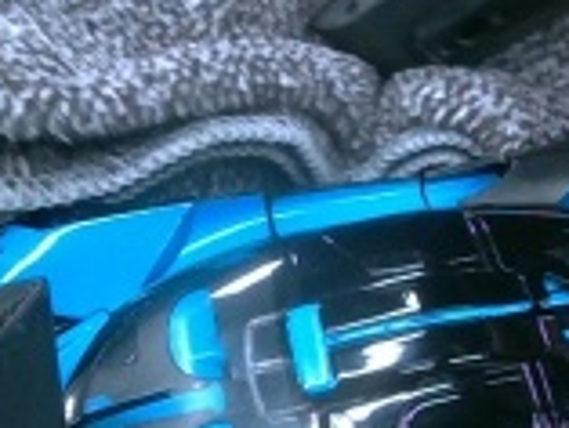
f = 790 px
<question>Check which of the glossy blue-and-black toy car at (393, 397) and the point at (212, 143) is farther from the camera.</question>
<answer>the point at (212, 143)</answer>
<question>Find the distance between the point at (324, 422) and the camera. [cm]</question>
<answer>about 9.1 centimeters</answer>
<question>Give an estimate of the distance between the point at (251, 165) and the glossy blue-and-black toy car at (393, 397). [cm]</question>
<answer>about 4.9 centimeters</answer>
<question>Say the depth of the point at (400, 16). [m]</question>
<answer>about 0.132 meters</answer>
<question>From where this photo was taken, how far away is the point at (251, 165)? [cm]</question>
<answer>about 12.6 centimeters</answer>
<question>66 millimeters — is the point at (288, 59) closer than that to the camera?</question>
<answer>no</answer>
